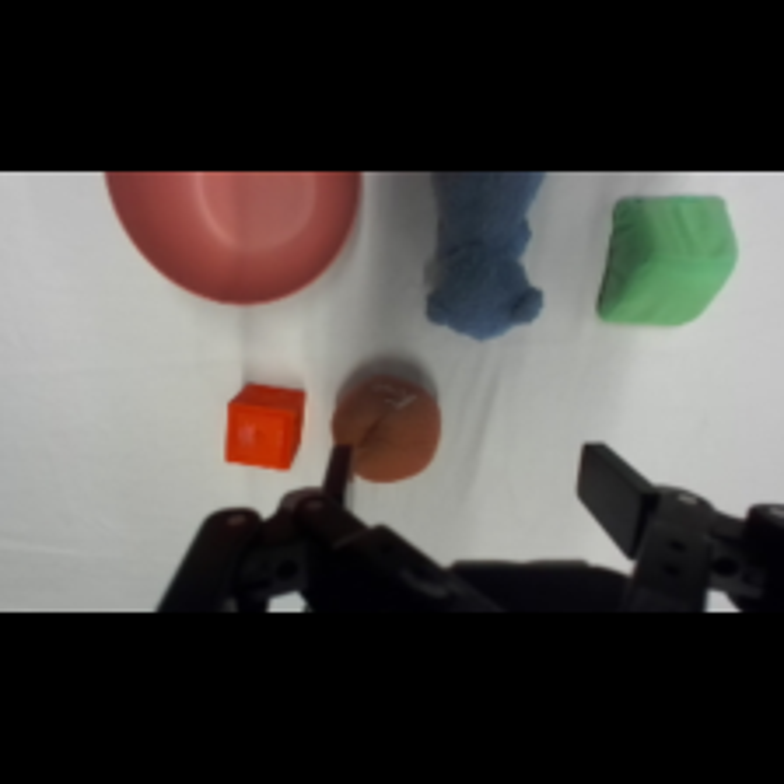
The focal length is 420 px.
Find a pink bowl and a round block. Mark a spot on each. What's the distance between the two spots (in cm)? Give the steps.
Pink bowl: at (236, 229), depth ≈ 34.7 cm
Round block: at (390, 421), depth ≈ 33.3 cm
Offset across the image ≈ 20.1 cm
Depth offset = 34.7 - 33.3 = 1.4 cm
Straight-line distance = sqrt(offset across the image^2 + depth offset^2) = sqrt(20.1^2 + 1.4^2) = 20.1 cm
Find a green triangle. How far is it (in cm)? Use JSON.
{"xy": [666, 260], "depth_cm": 30.2}
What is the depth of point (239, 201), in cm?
34.1
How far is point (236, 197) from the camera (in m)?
0.340
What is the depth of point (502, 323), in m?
0.300
